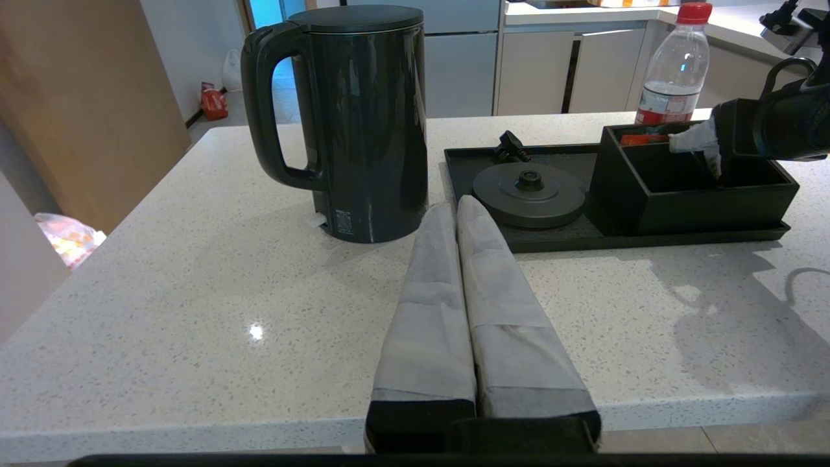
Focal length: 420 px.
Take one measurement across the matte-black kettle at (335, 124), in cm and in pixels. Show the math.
True size: about 17.1 cm
Endpoints: (249, 127), (424, 122)
Size in pixels = sqrt((424 - 249)^2 + (127 - 122)^2) = 175 px
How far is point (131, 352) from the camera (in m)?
0.366
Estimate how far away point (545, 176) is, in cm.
55.9
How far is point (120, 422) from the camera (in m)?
0.313
